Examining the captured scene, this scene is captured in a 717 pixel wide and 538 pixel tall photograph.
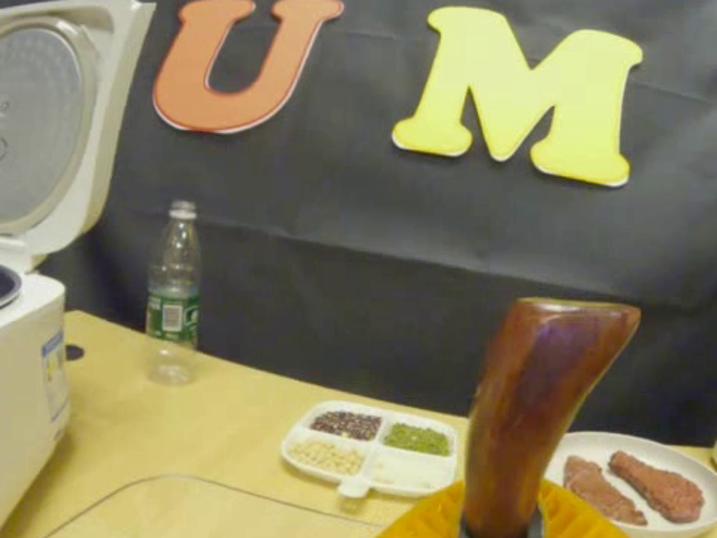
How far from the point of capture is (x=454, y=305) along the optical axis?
68.6cm

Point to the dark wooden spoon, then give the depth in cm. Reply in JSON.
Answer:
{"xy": [537, 405], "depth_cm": 8.7}

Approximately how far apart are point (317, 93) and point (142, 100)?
37.6cm

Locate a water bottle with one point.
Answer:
[175, 293]

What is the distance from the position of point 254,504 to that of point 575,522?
0.992ft

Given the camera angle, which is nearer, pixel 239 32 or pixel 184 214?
pixel 184 214

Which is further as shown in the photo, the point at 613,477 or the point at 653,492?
the point at 613,477

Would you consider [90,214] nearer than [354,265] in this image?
Yes

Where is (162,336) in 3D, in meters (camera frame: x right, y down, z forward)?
(-0.239, 0.084, 0.532)

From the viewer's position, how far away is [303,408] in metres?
0.536

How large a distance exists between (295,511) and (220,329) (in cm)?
48.5

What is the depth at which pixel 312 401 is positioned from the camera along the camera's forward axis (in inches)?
22.07

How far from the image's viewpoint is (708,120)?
1.939 feet

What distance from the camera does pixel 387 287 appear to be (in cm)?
70.8

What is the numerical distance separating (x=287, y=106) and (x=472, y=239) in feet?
1.306

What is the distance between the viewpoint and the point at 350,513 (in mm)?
332

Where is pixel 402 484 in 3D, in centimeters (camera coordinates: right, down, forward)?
(2.8, 20.6, 36.8)

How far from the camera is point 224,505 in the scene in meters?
0.319

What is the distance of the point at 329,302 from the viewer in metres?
0.727
